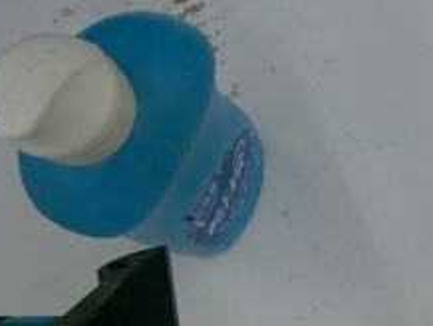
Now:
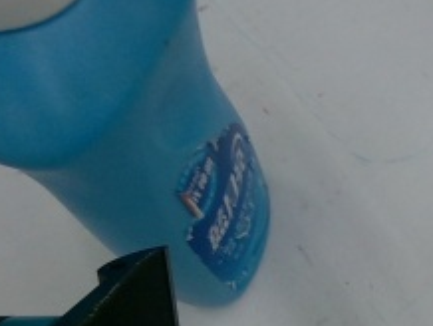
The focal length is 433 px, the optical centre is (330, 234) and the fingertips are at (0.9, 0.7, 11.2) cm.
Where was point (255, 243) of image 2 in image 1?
[245, 212]
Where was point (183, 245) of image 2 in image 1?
[187, 243]
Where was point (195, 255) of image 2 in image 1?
[196, 245]
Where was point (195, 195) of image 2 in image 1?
[200, 213]
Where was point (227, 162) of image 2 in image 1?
[228, 172]
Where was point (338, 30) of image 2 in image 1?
out of view
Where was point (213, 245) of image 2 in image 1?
[210, 232]
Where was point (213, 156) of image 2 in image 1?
[217, 178]
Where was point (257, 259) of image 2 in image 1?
[246, 222]
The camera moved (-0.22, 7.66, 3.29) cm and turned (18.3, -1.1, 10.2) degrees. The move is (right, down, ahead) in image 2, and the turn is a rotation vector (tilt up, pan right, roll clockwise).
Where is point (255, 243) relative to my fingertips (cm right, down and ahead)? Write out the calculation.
Match in image 1: (245, 212)
Lens distortion: small
Corrected for the turn = (245, 212) rotated by (-18.3, 1.1, -10.2) degrees = (260, 368)
Shift in y = 368 - 243 = 125 px
Pixels from centre = 368 - 234 = 134 px
Depth = (focal length · move down - pixels from centre · move ahead) / shift = (433 · 7.66 - 134 · 3.29) / 125 = (3316.78 - 440.86) / 125 = 2875.92 / 125 = 23.0 cm
Right of the camera = (x - centre x) · depth / focal length = (255 - 330) · 23.0 / 433 = -4.0 cm
Down from the camera = (y - centre y) · depth / focal length = (243 - 234) · 23.0 / 433 = 0.5 cm
From the fingertips = (right, down, depth) - fingertips = (-4.0, 0.5, 23.0) - (0.9, 0.7, 11.2) = (-4.9, -0.2, 11.8) cm
Between the fingers? no
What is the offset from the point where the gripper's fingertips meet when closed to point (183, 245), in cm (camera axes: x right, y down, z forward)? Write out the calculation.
Match in image 1: (187, 243)
Lens distortion: small
Corrected for the turn = (187, 243) rotated by (-18.3, 1.1, -10.2) degrees = (203, 413)
Shift in y = 413 - 245 = 168 px
Pixels from centre = 413 - 234 = 179 px
Depth = (focal length · move down - pixels from centre · move ahead) / shift = (433 · 7.66 - 179 · 3.29) / 168 = (3316.78 - 588.91) / 168 = 2727.87 / 168 = 16.2 cm
Right of the camera = (x - centre x) · depth / focal length = (183 - 330) · 16.2 / 433 = -5.5 cm
Down from the camera = (y - centre y) · depth / focal length = (245 - 234) · 16.2 / 433 = 0.4 cm
From the fingertips = (right, down, depth) - fingertips = (-5.5, 0.4, 16.2) - (0.9, 0.7, 11.2) = (-6.4, -0.3, 5.0) cm
Between the fingers? no
